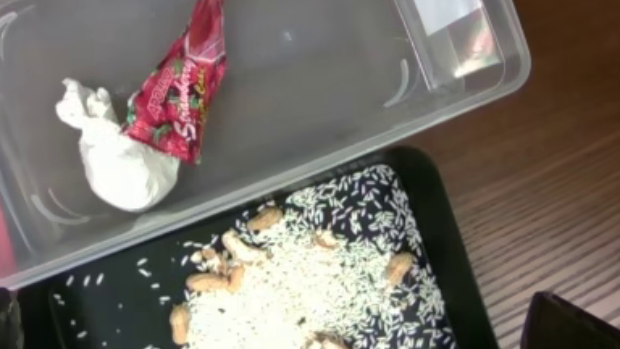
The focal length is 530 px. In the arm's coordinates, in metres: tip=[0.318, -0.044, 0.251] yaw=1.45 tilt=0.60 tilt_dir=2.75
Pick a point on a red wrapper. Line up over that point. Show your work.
Red wrapper: pixel (183, 76)
Going straight down, the gripper lands at: (203, 234)
Gap right in the image ≈ -0.016 m
Gap up in the image ≈ 0.098 m
Image right, in the arm's axes = (cos(yaw), sin(yaw)) = (cos(1.45), sin(1.45)) = (0.121, 0.993)
Image up, in the arm's axes = (-sin(yaw), cos(yaw)) = (-0.993, 0.121)
Move = gap right * image right + gap up * image up = -0.016 * (0.121, 0.993) + 0.098 * (-0.993, 0.121) = (-0.099, -0.004) m
Target = tip + move = (0.318, -0.044) + (-0.099, -0.004) = (0.219, -0.048) m
Length of the move = sqrt((-0.099)^2 + (-0.004)^2) = 0.099 m
Lined up already (within 0.02 m)? 0.099 >= 0.02, so no
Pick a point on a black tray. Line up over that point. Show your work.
Black tray: pixel (456, 236)
Going straight down, the gripper lands at: (203, 234)
Gap right in the image ≈ 0.158 m
Gap up in the image ≈ -0.001 m
Image right, in the arm's axes = (cos(yaw), sin(yaw)) = (cos(1.45), sin(1.45)) = (0.121, 0.993)
Image up, in the arm's axes = (-sin(yaw), cos(yaw)) = (-0.993, 0.121)
Move = gap right * image right + gap up * image up = 0.158 * (0.121, 0.993) + (-0.001) * (-0.993, 0.121) = (0.020, 0.157) m
Target = tip + move = (0.318, -0.044) + (0.020, 0.157) = (0.338, 0.113) m
Length of the move = sqrt(0.020^2 + 0.157^2) = 0.158 m
Lined up already (within 0.02 m)? 0.158 >= 0.02, so no
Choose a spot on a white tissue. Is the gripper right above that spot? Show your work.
White tissue: pixel (117, 157)
Going straight down, the gripper lands at: (203, 234)
Gap right in the image ≈ -0.052 m
Gap up in the image ≈ 0.045 m
Image right, in the arm's axes = (cos(yaw), sin(yaw)) = (cos(1.45), sin(1.45)) = (0.121, 0.993)
Image up, in the arm's axes = (-sin(yaw), cos(yaw)) = (-0.993, 0.121)
Move = gap right * image right + gap up * image up = -0.052 * (0.121, 0.993) + 0.045 * (-0.993, 0.121) = (-0.051, -0.046) m
Target = tip + move = (0.318, -0.044) + (-0.051, -0.046) = (0.267, -0.090) m
Length of the move = sqrt((-0.051)^2 + (-0.046)^2) = 0.069 m
Lined up (within 0.02 m)? 0.069 >= 0.02, so no
